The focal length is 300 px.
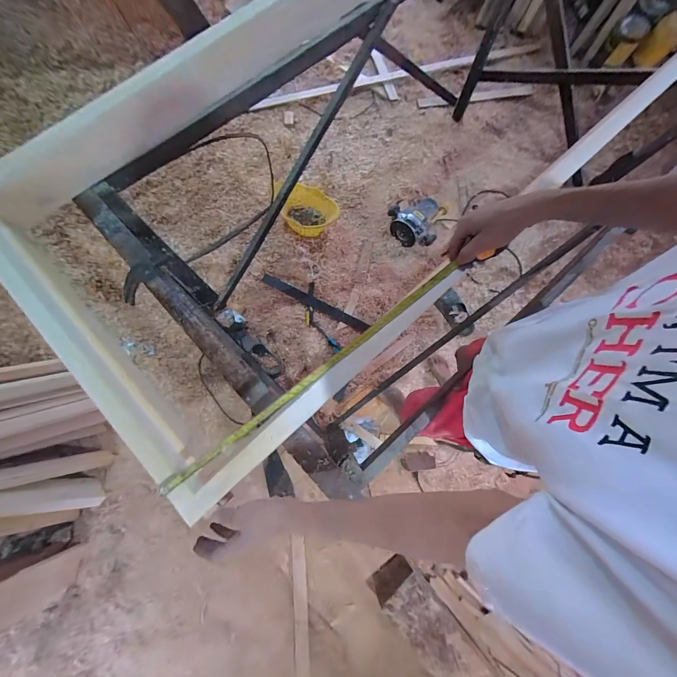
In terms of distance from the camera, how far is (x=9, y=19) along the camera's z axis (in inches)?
53.07

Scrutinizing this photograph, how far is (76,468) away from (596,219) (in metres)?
1.81

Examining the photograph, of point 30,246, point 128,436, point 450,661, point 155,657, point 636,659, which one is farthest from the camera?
point 155,657

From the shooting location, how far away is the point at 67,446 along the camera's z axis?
1335 millimetres

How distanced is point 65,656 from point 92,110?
1.91 meters

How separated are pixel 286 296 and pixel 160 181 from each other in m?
0.88

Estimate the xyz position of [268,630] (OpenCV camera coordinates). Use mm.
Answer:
(-283, 1184, 1221)

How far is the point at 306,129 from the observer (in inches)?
68.30

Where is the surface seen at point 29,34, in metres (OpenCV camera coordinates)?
(-1.426, -1.403, 1.390)

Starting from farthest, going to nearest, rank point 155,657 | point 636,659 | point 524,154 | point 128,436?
1. point 524,154
2. point 155,657
3. point 128,436
4. point 636,659

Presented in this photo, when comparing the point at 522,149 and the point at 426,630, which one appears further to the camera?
the point at 522,149

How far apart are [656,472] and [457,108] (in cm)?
207.9

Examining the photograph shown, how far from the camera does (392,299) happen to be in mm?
1525

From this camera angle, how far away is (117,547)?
1.26 metres

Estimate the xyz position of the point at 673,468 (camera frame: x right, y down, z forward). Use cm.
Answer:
(18.7, 7.2, 16.8)

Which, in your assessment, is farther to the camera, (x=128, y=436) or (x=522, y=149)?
(x=522, y=149)

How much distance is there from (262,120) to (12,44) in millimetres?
1110

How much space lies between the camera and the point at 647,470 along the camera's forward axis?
7.05 inches

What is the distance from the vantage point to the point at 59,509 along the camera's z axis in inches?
46.61

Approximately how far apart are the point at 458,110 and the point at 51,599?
3004 millimetres

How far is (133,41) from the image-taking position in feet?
5.37

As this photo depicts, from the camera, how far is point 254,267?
4.977 ft
